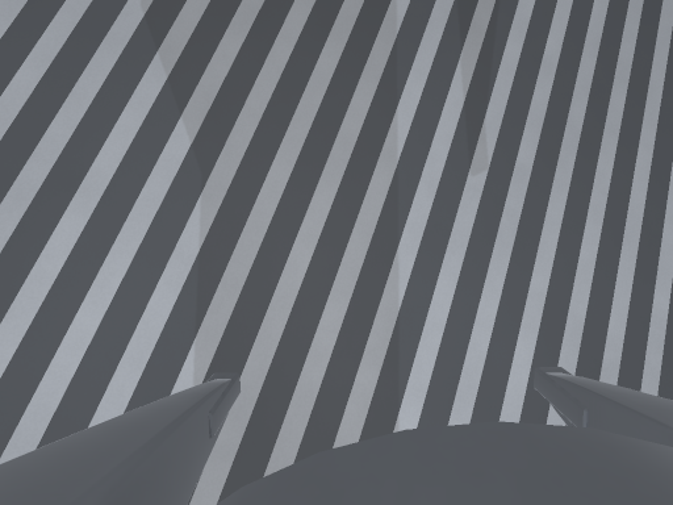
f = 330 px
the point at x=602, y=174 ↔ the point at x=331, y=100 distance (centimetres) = 13.6
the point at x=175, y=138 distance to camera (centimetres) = 13.3
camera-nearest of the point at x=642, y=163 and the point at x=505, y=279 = point at x=505, y=279
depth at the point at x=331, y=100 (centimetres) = 14.6
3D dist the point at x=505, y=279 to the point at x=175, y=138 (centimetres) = 14.9
